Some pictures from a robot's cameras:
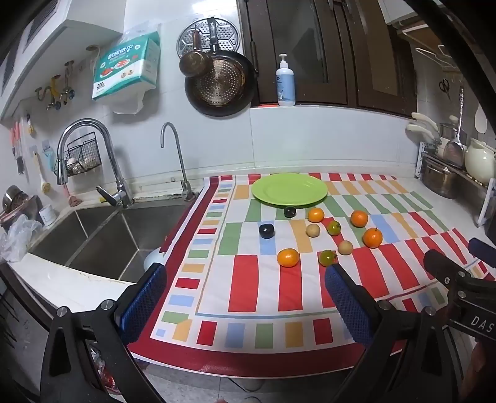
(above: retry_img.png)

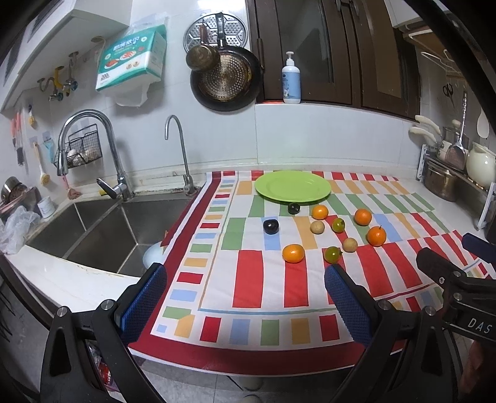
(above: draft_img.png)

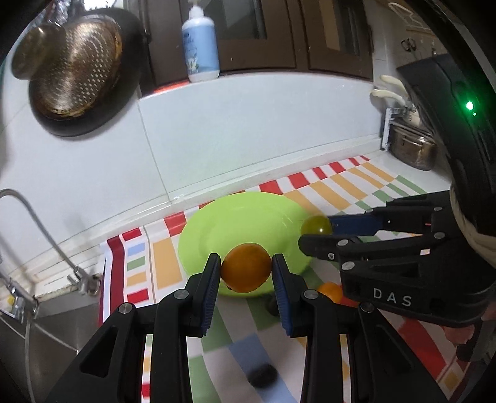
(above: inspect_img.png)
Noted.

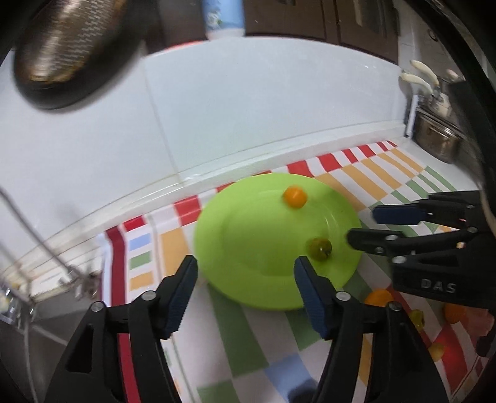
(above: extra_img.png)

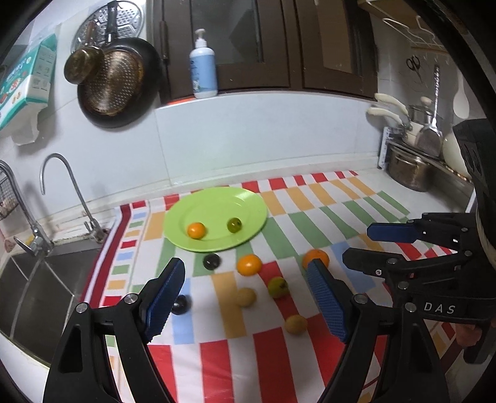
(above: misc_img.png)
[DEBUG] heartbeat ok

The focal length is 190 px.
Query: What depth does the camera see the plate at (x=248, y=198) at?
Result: around 43.5 cm
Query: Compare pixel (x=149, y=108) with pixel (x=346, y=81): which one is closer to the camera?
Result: pixel (x=149, y=108)
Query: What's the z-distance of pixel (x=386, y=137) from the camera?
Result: around 49.8 cm
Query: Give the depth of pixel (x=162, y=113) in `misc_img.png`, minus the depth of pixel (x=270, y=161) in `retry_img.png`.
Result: -26.1 cm
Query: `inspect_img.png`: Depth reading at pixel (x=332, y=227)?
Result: around 14.5 cm
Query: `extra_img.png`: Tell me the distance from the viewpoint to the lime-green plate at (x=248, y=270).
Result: around 21.0 cm
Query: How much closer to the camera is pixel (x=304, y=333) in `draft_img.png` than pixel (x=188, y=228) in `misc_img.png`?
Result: 15.6 cm
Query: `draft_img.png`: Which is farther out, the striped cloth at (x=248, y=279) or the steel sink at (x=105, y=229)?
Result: the steel sink
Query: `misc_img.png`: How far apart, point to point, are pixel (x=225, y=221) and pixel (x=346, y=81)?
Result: around 60.3 cm
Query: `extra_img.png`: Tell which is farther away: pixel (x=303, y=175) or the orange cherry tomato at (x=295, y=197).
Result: pixel (x=303, y=175)
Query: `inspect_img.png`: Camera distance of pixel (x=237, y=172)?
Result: around 38.7 cm
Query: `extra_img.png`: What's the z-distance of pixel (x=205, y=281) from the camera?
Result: around 21.4 cm
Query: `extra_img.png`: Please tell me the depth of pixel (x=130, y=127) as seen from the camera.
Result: around 20.5 cm
